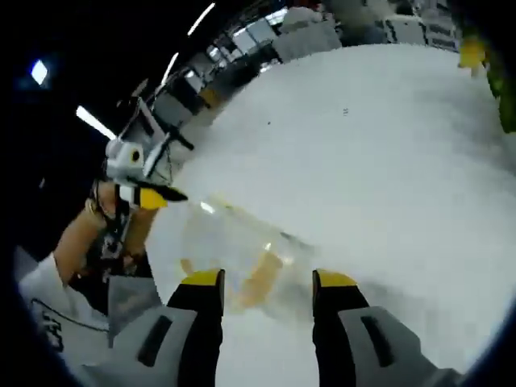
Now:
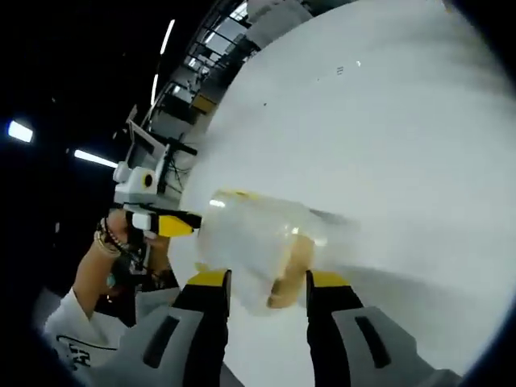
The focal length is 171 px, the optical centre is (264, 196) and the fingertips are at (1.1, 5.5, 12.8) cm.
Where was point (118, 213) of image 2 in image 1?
[109, 185]
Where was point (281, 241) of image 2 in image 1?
[255, 254]
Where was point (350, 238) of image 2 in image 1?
[312, 261]
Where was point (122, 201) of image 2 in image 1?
[113, 175]
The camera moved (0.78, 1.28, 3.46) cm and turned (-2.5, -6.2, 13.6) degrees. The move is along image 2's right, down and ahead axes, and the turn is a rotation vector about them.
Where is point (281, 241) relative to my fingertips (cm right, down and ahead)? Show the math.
In image 1: (255, 254)
Lens distortion: small
Corrected for the turn = (255, 254) rotated by (2.5, 6.2, -13.6) degrees = (286, 244)
Disparity in x = 286 - 281 = 5 px, too small to triangulate
Estimated depth ≈ 12.9 cm
Right of the camera = (x - centre x) × depth / focal length = (281 - 264) × 12.9 / 171 = 1.3 cm
Down from the camera = (y - centre y) × depth / focal length = (241 - 196) × 12.9 / 171 = 3.4 cm
From the fingertips = (right, down, depth) - fingertips = (1.3, 3.4, 12.9) - (1.1, 5.5, 12.8) = (0.2, -2.1, 0.1) cm
Between the fingers? no
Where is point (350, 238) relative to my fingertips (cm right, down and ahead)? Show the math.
In image 1: (312, 261)
Lens distortion: too large to triangulate
Estimated depth ≈ 15.5 cm
Right of the camera ≈ 8.8 cm
Down from the camera ≈ 4.3 cm
From the fingertips = (right, down, depth) - fingertips = (8.8, 4.3, 15.5) - (1.1, 5.5, 12.8) = (7.7, -1.2, 2.7) cm
Between the fingers? no
